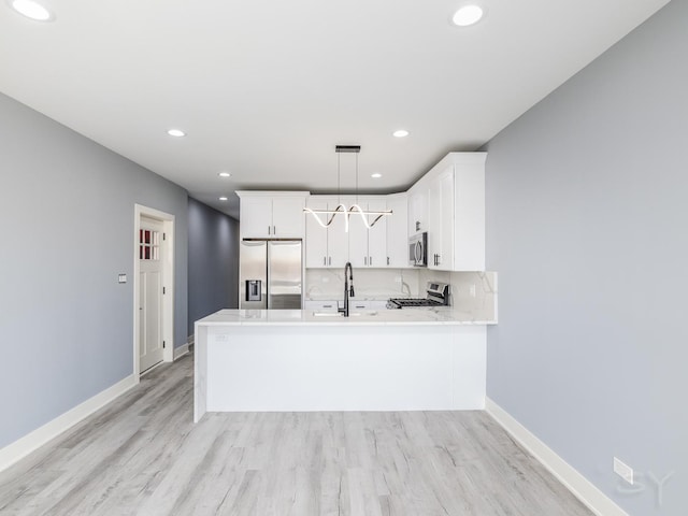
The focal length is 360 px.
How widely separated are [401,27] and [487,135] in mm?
1802

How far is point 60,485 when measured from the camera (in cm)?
225

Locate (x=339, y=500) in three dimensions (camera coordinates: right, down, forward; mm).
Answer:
(-28, 1425, 2121)

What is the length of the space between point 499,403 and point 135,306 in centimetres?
392

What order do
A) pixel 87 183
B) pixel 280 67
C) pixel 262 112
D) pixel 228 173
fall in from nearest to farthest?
pixel 280 67
pixel 262 112
pixel 87 183
pixel 228 173

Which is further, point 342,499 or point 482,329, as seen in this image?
point 482,329

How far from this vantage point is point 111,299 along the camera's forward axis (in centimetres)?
366

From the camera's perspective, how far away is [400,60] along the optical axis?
6.66 ft

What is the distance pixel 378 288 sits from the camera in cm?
587

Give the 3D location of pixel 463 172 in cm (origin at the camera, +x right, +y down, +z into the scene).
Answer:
(114, -81, 344)

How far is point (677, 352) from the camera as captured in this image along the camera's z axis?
1.56 m

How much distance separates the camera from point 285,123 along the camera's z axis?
289 centimetres

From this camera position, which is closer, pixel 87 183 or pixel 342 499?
pixel 342 499

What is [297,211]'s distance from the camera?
5.17 metres

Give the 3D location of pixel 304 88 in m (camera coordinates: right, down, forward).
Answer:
(-0.25, -1.10, 2.34)

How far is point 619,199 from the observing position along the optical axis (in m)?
1.87

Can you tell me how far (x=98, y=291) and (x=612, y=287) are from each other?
407 cm

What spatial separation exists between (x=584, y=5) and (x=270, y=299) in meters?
4.38

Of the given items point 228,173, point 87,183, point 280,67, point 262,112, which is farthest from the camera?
point 228,173

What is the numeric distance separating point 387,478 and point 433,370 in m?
1.27

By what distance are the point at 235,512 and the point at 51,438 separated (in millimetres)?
1865

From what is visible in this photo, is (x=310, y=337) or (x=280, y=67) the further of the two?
(x=310, y=337)

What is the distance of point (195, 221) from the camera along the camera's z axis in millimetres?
6305
